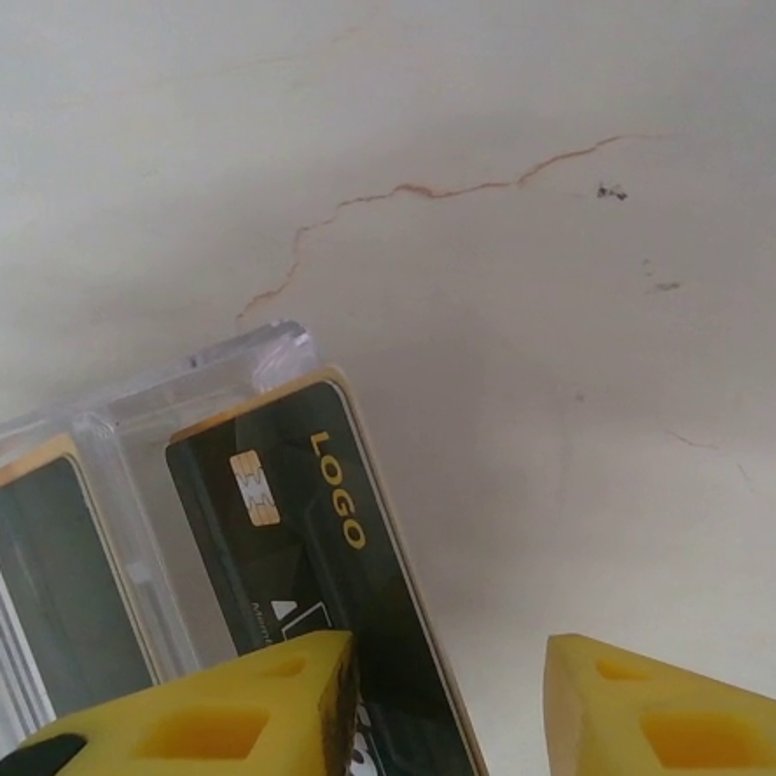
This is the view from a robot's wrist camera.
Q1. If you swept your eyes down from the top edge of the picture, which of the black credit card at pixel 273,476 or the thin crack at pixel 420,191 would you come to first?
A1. the thin crack

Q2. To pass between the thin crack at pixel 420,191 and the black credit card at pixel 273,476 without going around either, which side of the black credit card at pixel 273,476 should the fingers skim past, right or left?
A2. right

